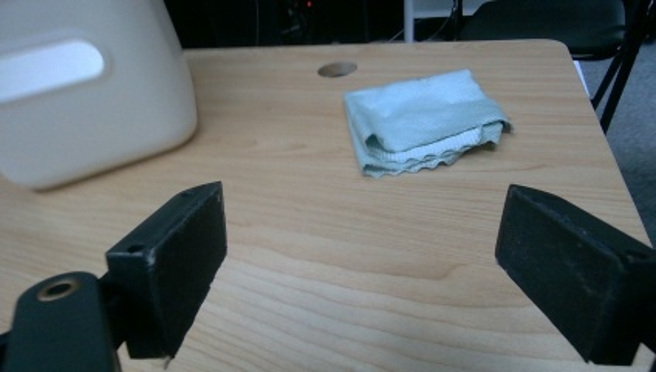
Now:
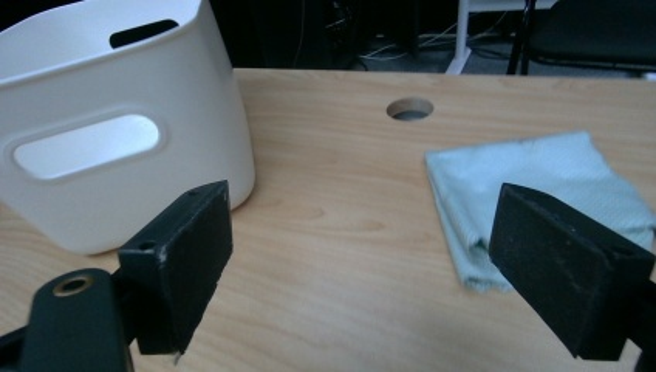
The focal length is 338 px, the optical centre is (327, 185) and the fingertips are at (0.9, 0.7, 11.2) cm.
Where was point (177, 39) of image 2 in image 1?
out of view
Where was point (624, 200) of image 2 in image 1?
[486, 108]
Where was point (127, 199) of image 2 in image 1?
[74, 128]
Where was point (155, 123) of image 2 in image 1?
[99, 51]
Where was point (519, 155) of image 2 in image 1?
[417, 89]
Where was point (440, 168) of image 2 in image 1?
[354, 101]
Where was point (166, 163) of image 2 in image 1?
[109, 91]
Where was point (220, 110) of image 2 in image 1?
[160, 48]
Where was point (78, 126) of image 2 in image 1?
[24, 49]
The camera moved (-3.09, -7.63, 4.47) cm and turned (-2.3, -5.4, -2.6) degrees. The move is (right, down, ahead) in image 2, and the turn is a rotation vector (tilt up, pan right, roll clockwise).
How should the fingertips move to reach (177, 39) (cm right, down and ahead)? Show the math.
Same point in image 1: out of view, so can't triangulate
Depth ~ 19.3 cm
Right of the camera = (x - centre x) * depth / focal length = (177 - 327) * 19.3 / 338 = -8.6 cm
Down from the camera = (y - centre y) * depth / focal length = (39 - 185) * 19.3 / 338 = -8.3 cm
Offset = (right, down, depth) - fingertips = (-8.6, -8.3, 19.3) - (0.9, 0.7, 11.2) = (-9.5, -9.0, 8.1) cm
Is that point where the fingertips would close? no
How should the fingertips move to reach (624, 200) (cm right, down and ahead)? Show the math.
Same point in image 1: (486, 108)
Lens distortion: small
With the camera's turn undone = (486, 108) rotated by (2.3, 5.4, 2.6) degrees = (533, 98)
Disparity in y = 98 - 200 = -102 px
Pixels from centre = 98 - 185 = -87 px
Depth = (focal length * move down - pixels from centre * move ahead) / disparity = (338 * (-7.63) - (-87) * 4.47) / (-102) = (-2578.94 - (-388.89)) / (-102) = -2190.05 / (-102) = 21.5 cm
Right of the camera ~ 19.1 cm
Down from the camera ~ 1.0 cm
Offset = (right, down, depth) - fingertips = (19.1, 1.0, 21.5) - (0.9, 0.7, 11.2) = (18.2, 0.3, 10.3) cm
Is that point where the fingertips would close? no
